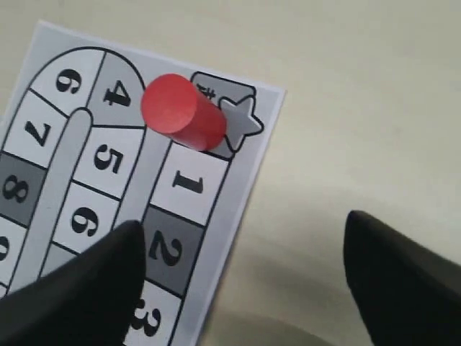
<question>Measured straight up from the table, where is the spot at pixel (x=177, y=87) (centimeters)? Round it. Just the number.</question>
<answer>6</answer>
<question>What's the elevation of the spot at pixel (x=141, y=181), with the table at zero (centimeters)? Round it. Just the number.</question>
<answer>0</answer>
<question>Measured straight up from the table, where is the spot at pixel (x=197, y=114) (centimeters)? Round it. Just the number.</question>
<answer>5</answer>
